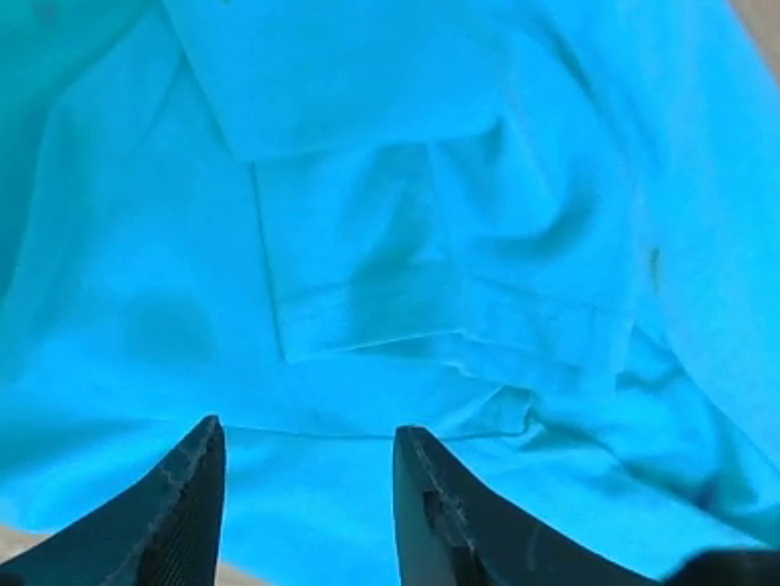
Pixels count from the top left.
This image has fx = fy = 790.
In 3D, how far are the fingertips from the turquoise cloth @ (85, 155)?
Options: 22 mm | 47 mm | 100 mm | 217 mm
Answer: 100 mm
